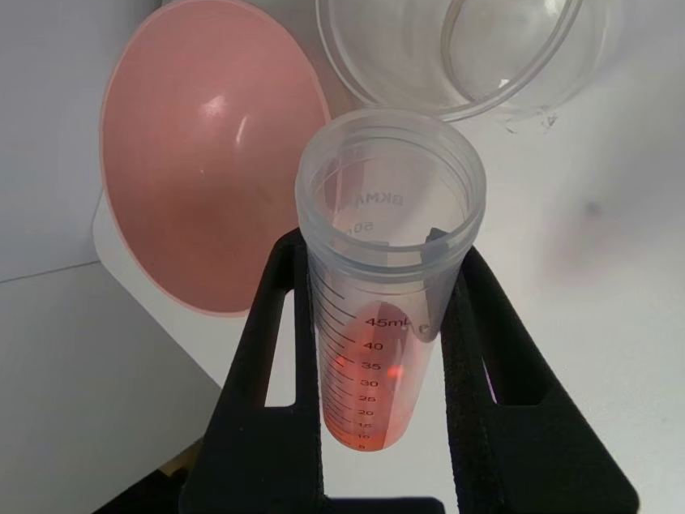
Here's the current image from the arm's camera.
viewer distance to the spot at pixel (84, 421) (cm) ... 54.9
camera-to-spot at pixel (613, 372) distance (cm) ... 24.8
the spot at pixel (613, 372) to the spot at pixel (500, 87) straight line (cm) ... 14.4
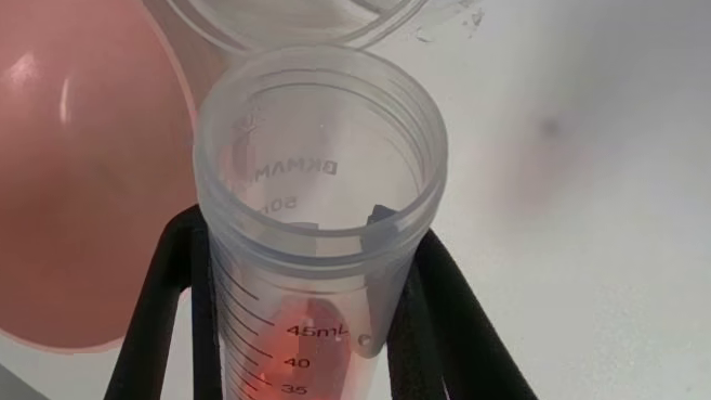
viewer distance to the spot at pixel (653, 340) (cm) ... 25.9
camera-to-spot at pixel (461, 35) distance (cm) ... 25.0
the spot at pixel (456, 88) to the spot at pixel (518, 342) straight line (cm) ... 9.7
